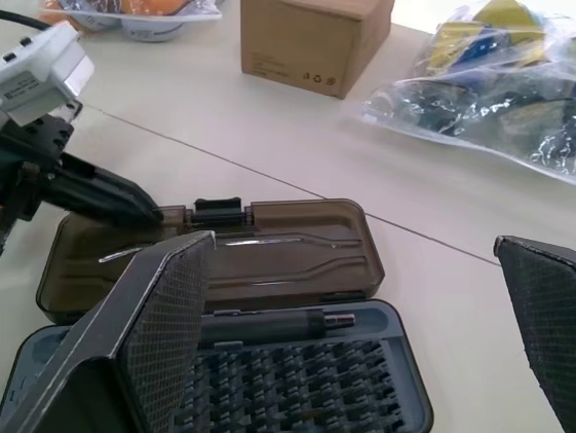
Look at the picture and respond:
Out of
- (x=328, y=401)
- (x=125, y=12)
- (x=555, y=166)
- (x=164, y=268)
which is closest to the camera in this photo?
(x=164, y=268)

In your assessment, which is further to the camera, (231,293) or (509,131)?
(509,131)

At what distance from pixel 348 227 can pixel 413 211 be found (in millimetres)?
65

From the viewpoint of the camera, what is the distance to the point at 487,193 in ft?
1.177

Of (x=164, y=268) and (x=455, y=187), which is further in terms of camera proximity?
(x=455, y=187)

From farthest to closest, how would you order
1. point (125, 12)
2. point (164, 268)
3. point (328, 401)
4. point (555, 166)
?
point (125, 12) > point (555, 166) > point (328, 401) > point (164, 268)

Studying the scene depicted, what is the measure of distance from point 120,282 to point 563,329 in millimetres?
81

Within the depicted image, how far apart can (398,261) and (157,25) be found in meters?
0.419

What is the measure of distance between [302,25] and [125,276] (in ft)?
1.336

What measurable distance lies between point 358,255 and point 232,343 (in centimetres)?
11.1

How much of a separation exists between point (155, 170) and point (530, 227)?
12.56 inches

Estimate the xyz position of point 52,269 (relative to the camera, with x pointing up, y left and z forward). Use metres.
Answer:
(-0.034, 0.150, 0.259)

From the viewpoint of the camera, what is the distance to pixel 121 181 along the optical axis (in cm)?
28.3

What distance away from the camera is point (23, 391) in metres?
0.200

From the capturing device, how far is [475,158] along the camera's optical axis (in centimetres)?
39.5

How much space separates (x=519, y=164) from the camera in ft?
1.287

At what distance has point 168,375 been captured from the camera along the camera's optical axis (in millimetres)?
71

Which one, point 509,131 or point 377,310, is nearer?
point 377,310

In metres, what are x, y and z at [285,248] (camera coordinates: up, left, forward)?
(-0.023, 0.001, 0.289)

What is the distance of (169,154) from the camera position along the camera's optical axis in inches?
14.48

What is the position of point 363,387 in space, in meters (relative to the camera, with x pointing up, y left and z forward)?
(-0.092, -0.041, 0.216)

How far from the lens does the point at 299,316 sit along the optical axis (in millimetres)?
238

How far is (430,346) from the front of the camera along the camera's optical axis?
0.818 feet
